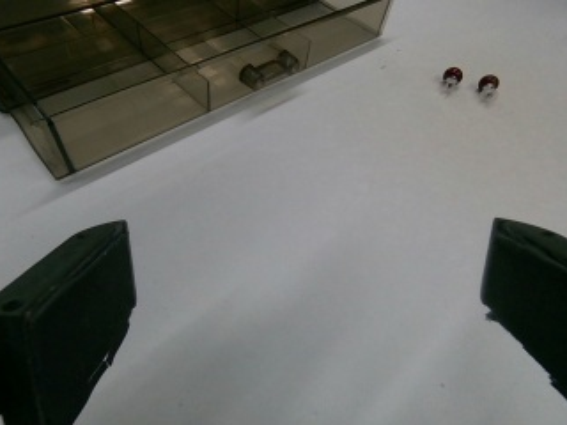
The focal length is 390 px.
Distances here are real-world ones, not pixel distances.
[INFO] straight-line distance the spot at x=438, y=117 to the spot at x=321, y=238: 11.7 cm
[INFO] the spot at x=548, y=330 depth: 7.4 cm
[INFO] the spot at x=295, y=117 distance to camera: 20.9 cm
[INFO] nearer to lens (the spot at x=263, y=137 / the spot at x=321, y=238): the spot at x=321, y=238
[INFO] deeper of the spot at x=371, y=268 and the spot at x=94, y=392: the spot at x=371, y=268
